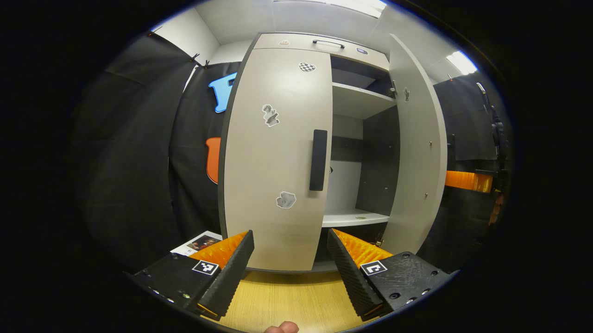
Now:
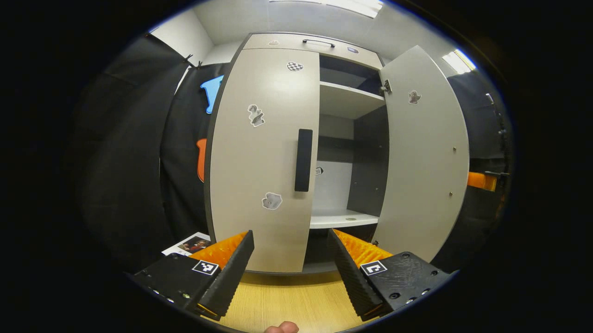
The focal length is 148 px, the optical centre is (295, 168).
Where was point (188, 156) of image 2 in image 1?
[197, 155]
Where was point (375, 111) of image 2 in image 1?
[384, 112]
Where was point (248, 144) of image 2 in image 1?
[263, 144]
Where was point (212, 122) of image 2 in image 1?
[225, 122]
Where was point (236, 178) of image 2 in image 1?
[251, 178]
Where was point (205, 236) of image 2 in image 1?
[214, 235]
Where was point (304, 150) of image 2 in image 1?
[319, 150]
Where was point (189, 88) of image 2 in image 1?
[197, 87]
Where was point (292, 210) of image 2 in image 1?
[305, 209]
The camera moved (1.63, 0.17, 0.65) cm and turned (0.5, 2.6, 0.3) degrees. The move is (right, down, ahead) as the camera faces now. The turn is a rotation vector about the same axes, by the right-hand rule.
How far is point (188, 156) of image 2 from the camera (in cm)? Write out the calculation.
Match in image 1: (197, 155)
Lens distortion: too large to triangulate
Depth by eye: about 62.6 cm
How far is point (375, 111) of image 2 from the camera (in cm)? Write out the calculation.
Match in image 1: (384, 112)
Lens distortion: too large to triangulate
Depth by eye: about 41.4 cm
